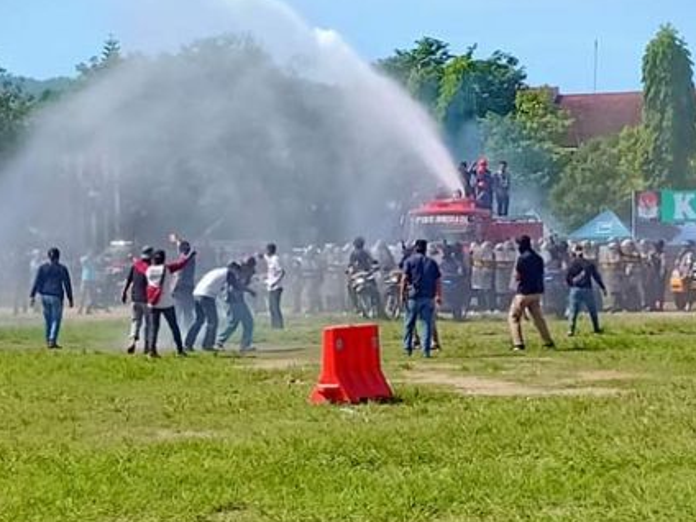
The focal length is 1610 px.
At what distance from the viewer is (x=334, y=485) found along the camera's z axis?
11.3 metres

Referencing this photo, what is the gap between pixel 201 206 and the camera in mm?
59953

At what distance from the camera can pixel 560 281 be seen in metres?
34.5

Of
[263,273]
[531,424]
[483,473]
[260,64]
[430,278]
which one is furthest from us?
[260,64]

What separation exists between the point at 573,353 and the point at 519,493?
12.4 metres

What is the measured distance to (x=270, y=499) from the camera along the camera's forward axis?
35.3ft

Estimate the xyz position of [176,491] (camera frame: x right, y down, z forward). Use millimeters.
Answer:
(-1182, 1590, 11097)

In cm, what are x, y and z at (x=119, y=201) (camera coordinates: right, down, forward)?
(-785, -205, 5518)

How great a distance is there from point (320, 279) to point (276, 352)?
41.7 feet

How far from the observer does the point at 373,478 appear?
37.7ft

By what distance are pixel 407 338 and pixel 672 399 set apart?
804cm

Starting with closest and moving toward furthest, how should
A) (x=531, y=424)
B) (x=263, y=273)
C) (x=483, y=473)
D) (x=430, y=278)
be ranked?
(x=483, y=473) < (x=531, y=424) < (x=430, y=278) < (x=263, y=273)

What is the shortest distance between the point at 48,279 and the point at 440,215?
1259 cm

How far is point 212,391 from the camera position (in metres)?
18.2

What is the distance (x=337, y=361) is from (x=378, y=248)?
20208mm

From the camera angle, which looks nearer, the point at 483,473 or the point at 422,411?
the point at 483,473

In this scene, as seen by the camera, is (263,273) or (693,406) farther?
(263,273)

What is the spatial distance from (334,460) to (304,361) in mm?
10515

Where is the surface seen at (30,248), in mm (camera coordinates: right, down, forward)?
(-9534, -370, 48320)

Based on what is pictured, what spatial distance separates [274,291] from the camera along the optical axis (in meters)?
30.1

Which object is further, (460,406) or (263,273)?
(263,273)

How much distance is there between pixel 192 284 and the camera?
85.8ft

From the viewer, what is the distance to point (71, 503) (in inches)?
421
